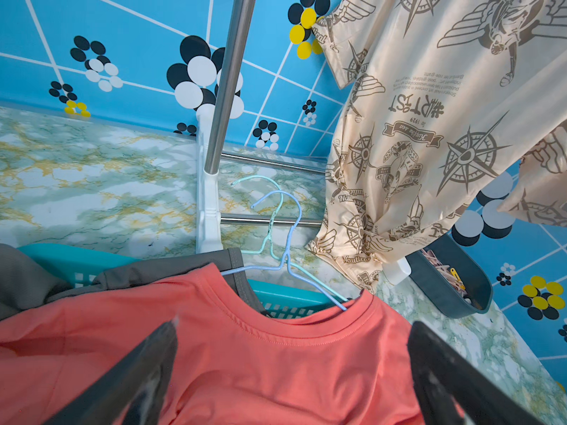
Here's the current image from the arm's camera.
If I'm looking through this camera, how far away is point x=393, y=89? No need to be exact. Tell me briefly.
=> In camera coordinates, point x=393, y=89 has a depth of 40 centimetres.
If I'm looking through this camera, how far away is point x=315, y=135? No need to be exact. Tell me briefly.
=> In camera coordinates, point x=315, y=135 has a depth of 69 centimetres.
If I'm looking through this camera, how far away is the coral t-shirt @ x=268, y=350? No need to be exact. Tell me briefly.
=> In camera coordinates, the coral t-shirt @ x=268, y=350 has a depth of 24 centimetres.
If I'm looking through this camera, how far away is point x=482, y=29? No need to be exact. Tell me briefly.
=> In camera coordinates, point x=482, y=29 has a depth of 31 centimetres.
